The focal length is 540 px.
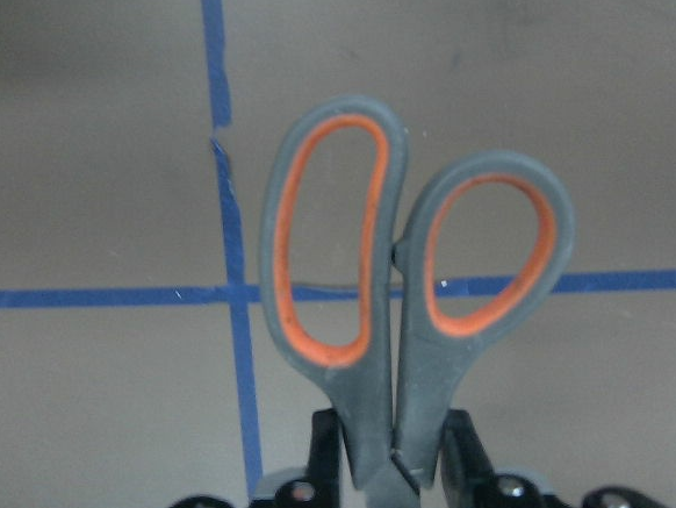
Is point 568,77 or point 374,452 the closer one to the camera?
point 374,452

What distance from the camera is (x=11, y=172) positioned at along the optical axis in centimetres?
28.2

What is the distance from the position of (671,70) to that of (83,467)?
37.0cm

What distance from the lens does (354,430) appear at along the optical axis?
0.148 metres

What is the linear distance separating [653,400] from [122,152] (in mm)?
299

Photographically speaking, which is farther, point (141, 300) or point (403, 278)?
point (141, 300)

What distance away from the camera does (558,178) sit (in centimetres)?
25.4

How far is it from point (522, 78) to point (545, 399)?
161 millimetres

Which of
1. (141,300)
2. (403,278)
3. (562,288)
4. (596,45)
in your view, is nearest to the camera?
(403,278)

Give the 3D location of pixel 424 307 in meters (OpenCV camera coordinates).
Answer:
(0.022, 0.014, 0.139)

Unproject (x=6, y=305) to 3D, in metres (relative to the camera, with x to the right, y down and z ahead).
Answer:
(-0.180, 0.028, 0.296)

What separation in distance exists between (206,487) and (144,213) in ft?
0.513

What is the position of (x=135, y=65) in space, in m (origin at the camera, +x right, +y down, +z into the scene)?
(-0.100, -0.093, 0.266)

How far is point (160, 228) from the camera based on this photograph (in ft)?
0.920

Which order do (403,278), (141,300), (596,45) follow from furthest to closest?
1. (141,300)
2. (596,45)
3. (403,278)

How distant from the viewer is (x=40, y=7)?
0.265 meters

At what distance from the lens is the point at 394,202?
0.466ft

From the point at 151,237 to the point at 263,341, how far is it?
0.259ft

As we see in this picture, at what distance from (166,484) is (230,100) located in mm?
214

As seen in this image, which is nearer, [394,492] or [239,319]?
[394,492]

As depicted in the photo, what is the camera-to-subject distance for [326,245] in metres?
0.274

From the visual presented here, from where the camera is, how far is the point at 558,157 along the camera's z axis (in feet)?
0.838

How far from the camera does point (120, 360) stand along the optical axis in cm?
29.6
